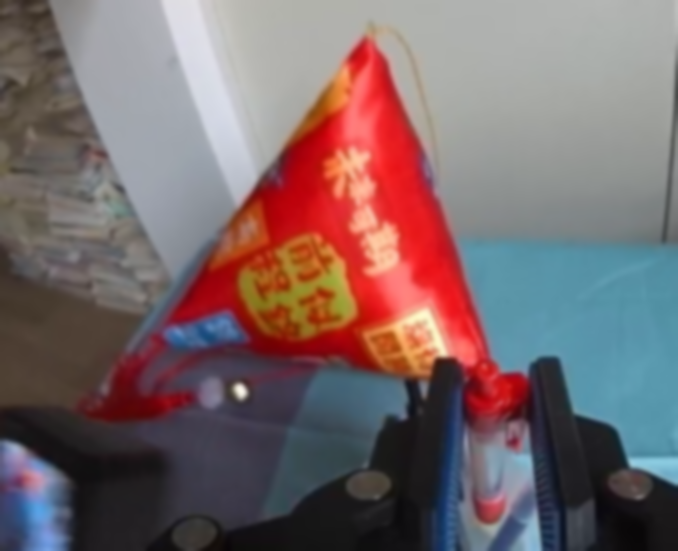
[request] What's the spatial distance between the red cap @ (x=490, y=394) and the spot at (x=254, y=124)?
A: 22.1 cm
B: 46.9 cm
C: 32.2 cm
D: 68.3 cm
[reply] D
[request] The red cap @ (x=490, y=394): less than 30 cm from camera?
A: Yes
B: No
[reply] A
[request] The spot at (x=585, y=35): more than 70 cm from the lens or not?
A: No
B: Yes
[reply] A
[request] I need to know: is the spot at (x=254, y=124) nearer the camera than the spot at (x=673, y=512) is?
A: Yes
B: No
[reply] B
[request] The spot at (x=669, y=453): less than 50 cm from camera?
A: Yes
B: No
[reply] A
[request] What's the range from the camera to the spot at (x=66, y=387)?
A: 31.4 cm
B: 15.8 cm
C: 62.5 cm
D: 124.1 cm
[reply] D
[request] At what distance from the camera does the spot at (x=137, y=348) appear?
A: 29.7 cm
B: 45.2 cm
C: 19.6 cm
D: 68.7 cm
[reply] B
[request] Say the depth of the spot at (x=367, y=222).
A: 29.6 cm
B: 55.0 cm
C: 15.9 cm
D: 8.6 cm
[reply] A
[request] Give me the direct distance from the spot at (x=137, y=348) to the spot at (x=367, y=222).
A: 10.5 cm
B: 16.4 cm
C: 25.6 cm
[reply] C
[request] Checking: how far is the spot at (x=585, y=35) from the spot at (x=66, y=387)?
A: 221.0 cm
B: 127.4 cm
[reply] B
